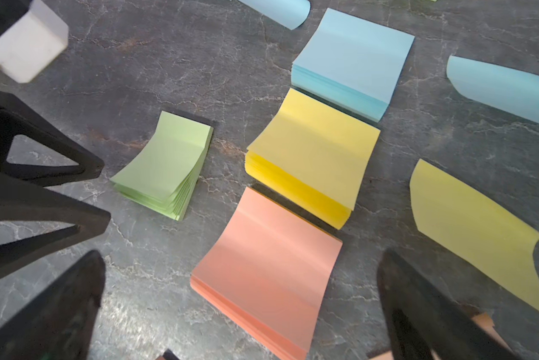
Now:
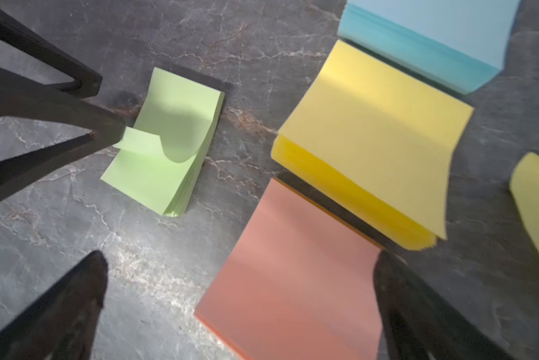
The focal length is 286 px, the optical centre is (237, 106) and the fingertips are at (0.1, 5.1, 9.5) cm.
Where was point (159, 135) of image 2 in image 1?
[162, 161]
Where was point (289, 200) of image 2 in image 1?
[260, 203]
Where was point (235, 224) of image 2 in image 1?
[221, 225]
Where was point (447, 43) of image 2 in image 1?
[357, 88]
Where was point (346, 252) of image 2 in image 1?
[303, 238]
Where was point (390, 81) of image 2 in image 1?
[325, 115]
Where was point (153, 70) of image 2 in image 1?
[161, 113]
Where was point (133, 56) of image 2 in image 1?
[144, 104]
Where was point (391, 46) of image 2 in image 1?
[326, 91]
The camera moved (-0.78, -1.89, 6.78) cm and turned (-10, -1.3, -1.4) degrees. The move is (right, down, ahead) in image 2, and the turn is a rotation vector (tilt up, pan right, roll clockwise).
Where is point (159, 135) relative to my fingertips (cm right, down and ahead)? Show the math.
Same point in image 1: (162, 161)
Lens distortion: small, but non-square pixels can throw off triangulation
Depth ≈ 18.8 cm
Right of the camera = (x - centre x) * depth / focal length = (159 - 237) * 18.8 / 286 = -5.1 cm
Down from the camera = (y - centre y) * depth / focal length = (135 - 106) * 18.8 / 286 = 1.9 cm
Offset = (right, down, depth) - fingertips = (-5.1, 1.9, 18.8) - (0.1, 5.1, 9.5) = (-5.2, -3.2, 9.3) cm
If I closed now, would that point be between the fingertips? no
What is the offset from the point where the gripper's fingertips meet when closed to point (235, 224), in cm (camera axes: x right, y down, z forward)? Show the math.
Same point in image 1: (221, 225)
Lens distortion: small
With the camera's turn undone = (221, 225) rotated by (10, 1.3, 1.4) degrees = (226, 169)
Shift in y = 169 - 224 = -55 px
Pixels from centre = 169 - 106 = 63 px
Depth = (focal length * move down - pixels from centre * move ahead) / shift = (286 * (-1.89) - 63 * 6.78) / (-55) = (-540.54 - 427.14) / (-55) = -967.68 / (-55) = 17.6 cm
Right of the camera ≈ -0.1 cm
Down from the camera ≈ 6.8 cm
Offset = (right, down, depth) - fingertips = (-0.1, 6.8, 17.6) - (0.1, 5.1, 9.5) = (-0.2, 1.7, 8.1) cm
If I closed now, would that point be between the fingertips? no
